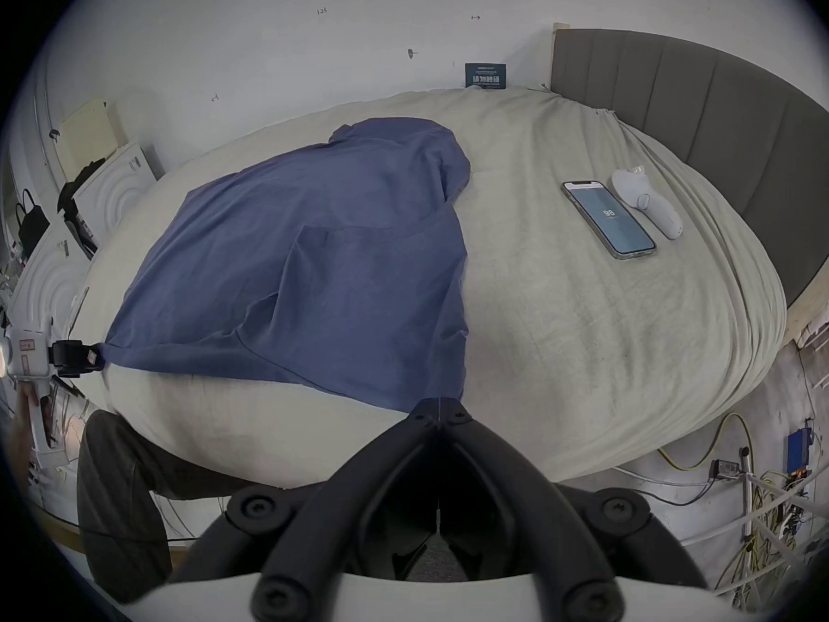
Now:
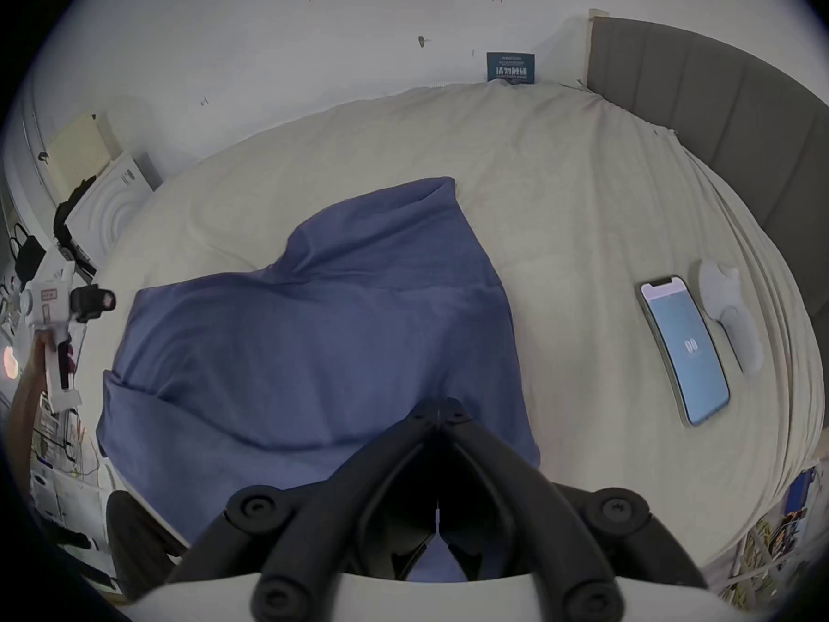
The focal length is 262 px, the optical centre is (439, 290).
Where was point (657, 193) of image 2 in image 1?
[585, 144]
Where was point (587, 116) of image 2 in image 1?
[541, 105]
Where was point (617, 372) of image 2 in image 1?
[543, 218]
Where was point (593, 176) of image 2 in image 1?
[534, 135]
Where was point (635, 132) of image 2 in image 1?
[578, 112]
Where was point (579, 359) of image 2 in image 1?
[513, 210]
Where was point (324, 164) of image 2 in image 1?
hidden
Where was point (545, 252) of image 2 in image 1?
[492, 167]
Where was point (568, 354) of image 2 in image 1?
[505, 208]
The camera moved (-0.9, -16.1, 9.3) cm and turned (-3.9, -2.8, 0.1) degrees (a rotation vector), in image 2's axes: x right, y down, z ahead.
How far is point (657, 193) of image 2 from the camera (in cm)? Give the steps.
Same point in image 1: (585, 144)
Lens distortion: too large to triangulate
Depth: about 25.5 cm
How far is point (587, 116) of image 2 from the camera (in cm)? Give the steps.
Same point in image 1: (541, 105)
Lens distortion: too large to triangulate
Depth: about 38.6 cm
